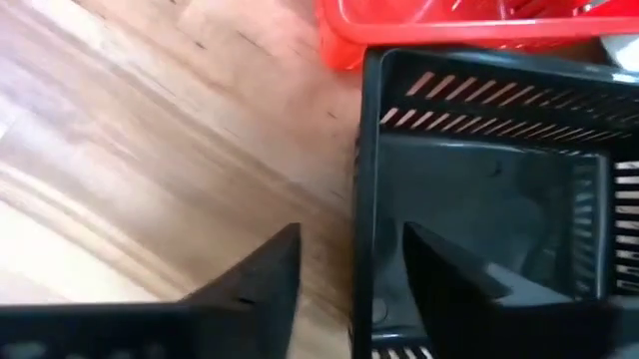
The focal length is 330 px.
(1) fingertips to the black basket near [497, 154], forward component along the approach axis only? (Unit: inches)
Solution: About 1.9 in
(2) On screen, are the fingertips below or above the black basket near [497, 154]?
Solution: Below
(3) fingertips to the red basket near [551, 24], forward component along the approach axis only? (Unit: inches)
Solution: About 0.3 in
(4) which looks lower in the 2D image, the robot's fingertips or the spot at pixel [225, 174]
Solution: The robot's fingertips
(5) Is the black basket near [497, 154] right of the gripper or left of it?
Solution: Right
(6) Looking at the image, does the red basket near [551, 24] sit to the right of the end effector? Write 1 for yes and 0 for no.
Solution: 1
